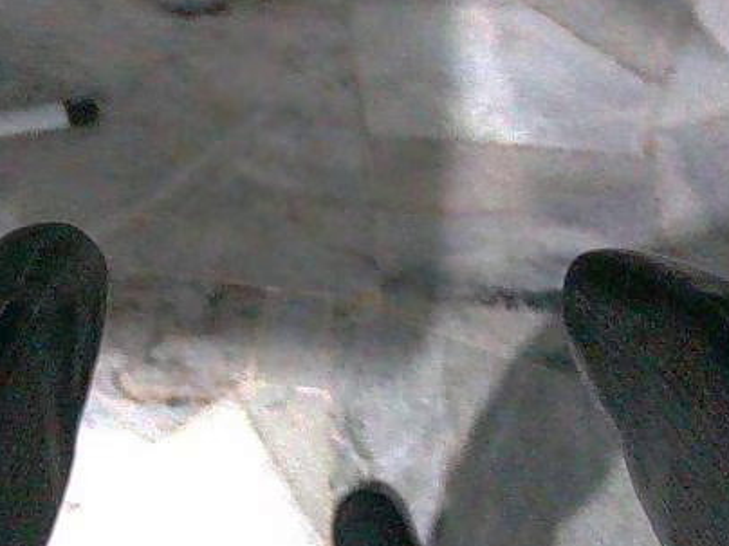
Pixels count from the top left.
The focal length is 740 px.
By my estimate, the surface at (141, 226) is sixty-seven centimetres from the camera.
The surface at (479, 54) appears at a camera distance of seventy-two centimetres.
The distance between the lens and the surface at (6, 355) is seven centimetres.
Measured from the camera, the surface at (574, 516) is sixty-three centimetres away.
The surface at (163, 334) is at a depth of sixty-five centimetres.
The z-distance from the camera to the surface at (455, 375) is sixty-five centimetres.
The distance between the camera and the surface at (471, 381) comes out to sixty-five centimetres.
